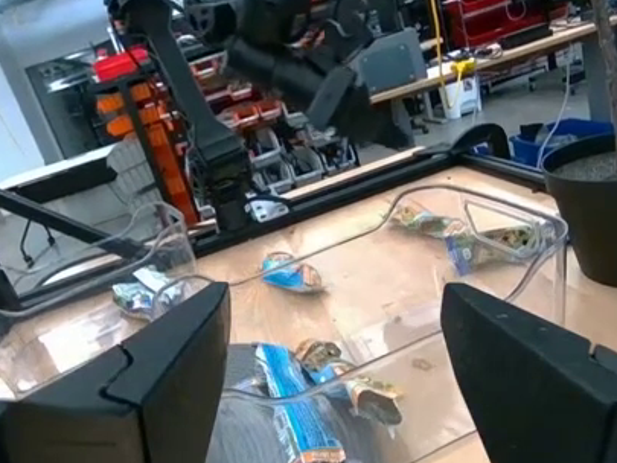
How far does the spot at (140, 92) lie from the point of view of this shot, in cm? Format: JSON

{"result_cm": 262.9}

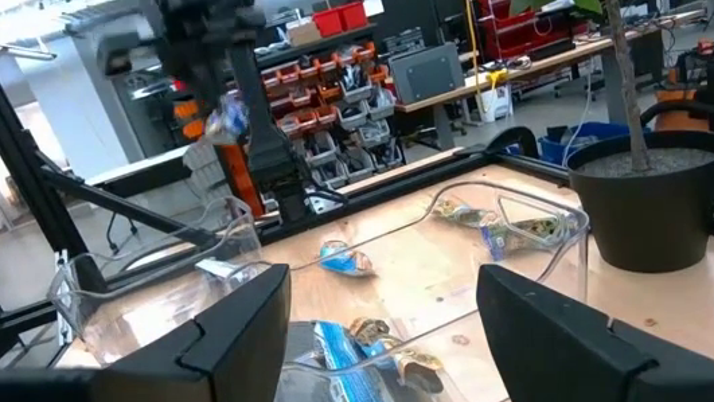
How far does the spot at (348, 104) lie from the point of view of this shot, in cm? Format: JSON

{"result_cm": 234.5}

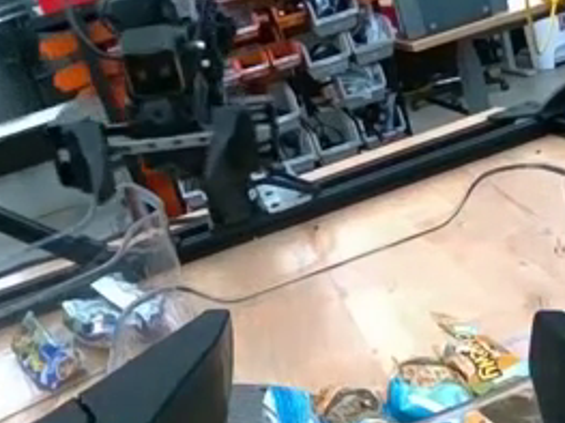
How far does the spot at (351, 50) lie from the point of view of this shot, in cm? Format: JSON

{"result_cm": 227.7}

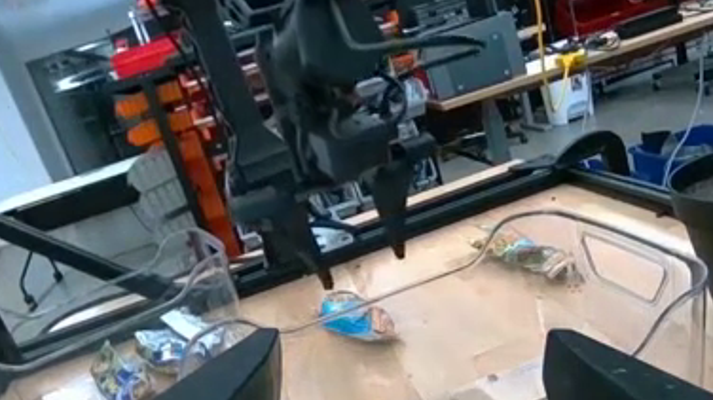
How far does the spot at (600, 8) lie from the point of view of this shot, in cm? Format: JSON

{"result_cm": 495.8}

